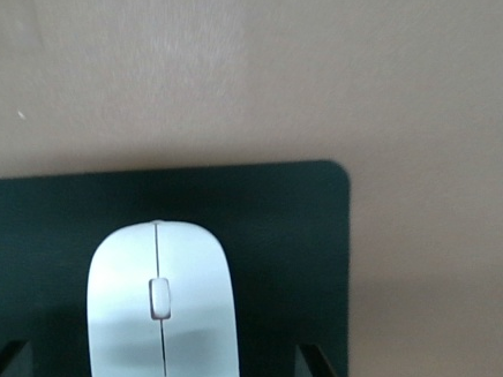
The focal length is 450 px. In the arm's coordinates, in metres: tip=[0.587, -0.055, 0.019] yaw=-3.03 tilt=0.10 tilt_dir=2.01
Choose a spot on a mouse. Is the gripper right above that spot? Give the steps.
Mouse: at (160, 337)
Going straight down, the gripper lands at: (165, 332)
Gap right in the image ≈ -0.002 m
Gap up in the image ≈ -0.002 m
Image right, in the arm's axes = (cos(yaw), sin(yaw)) = (cos(-3.03), sin(-3.03)) = (-0.994, -0.111)
Image up, in the arm's axes = (-sin(yaw), cos(yaw)) = (0.111, -0.994)
Move = gap right × image right + gap up × image up = -0.002 × (-0.994, -0.111) + (-0.002) × (0.111, -0.994) = (0.002, 0.002) m
Goal = tip + move = (0.587, -0.055) + (0.002, 0.002) = (0.589, -0.053) m
Distance to move = √(0.002² + 0.002²) = 0.003 m
Lined up (within 0.02 m)? 0.003 < 0.02, so yes
